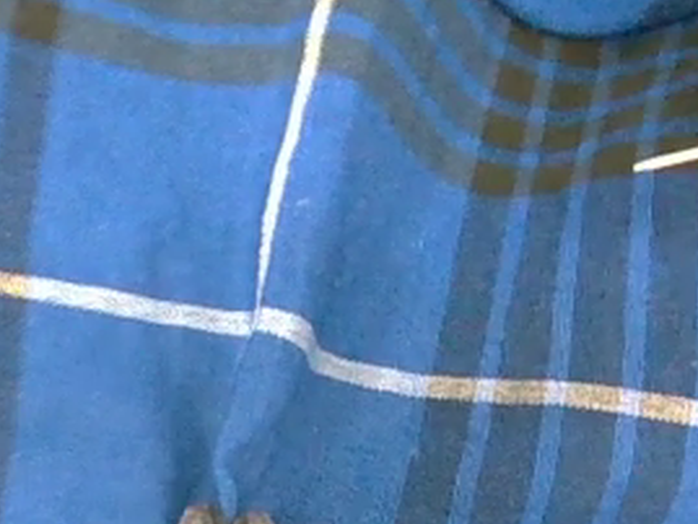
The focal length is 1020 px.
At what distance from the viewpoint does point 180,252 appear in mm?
151

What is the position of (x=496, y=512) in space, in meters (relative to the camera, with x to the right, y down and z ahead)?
(0.022, 0.038, 0.153)

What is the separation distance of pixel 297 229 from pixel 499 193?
4.1 cm

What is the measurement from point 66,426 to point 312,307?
40 mm

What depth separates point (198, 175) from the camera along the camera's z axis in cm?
15.5

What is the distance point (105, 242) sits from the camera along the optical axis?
148 mm

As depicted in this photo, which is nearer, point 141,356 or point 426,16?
point 141,356

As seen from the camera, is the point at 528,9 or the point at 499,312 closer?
the point at 499,312

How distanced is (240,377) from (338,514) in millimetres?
25

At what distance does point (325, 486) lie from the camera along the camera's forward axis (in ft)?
0.48

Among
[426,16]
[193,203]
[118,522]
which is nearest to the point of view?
[118,522]

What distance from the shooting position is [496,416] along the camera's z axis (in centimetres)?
15.9

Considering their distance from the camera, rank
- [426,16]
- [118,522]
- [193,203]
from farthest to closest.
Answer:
[426,16], [193,203], [118,522]

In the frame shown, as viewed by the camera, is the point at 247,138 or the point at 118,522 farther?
the point at 247,138

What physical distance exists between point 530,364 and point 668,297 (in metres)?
0.03

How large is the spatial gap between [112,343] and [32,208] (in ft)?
0.08

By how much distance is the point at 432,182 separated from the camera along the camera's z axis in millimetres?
172

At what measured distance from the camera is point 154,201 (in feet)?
0.50

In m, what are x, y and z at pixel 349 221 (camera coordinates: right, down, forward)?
(0.000, -0.006, 0.158)

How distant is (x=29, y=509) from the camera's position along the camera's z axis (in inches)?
5.18

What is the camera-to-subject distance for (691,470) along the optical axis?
0.522 ft

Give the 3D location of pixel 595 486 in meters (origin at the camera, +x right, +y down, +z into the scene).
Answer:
(0.037, 0.034, 0.156)

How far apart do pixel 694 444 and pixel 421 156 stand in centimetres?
6.2
